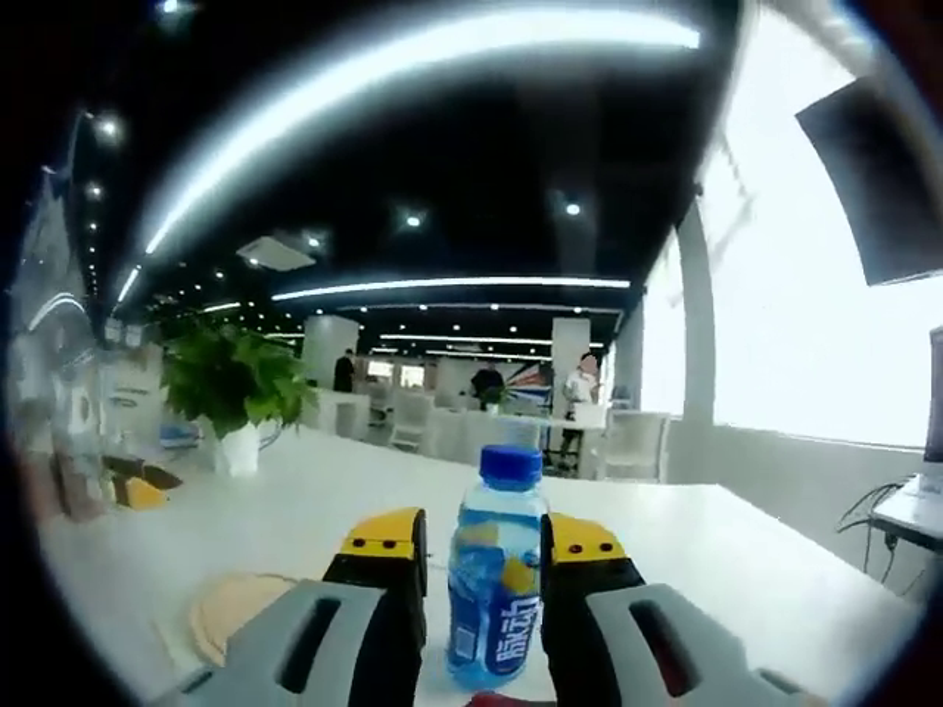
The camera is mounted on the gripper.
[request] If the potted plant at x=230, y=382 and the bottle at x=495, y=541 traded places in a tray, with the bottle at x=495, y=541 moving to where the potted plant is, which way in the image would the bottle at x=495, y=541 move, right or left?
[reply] Left
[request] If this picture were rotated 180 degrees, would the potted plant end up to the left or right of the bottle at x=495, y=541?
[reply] Right
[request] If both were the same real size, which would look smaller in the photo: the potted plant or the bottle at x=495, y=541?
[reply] The potted plant
